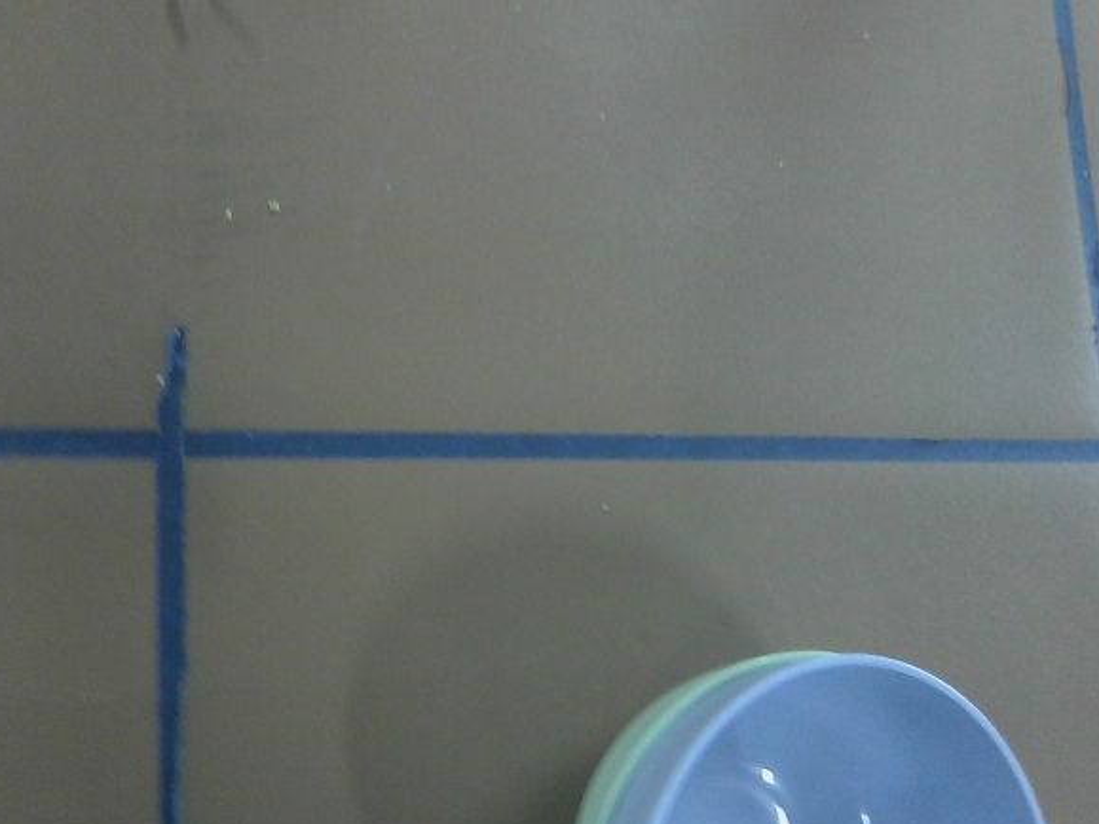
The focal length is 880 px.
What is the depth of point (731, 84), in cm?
36.5
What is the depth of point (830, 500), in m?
0.35
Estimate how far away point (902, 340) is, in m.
0.37
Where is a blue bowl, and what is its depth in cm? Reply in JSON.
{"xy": [832, 783], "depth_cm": 30.9}
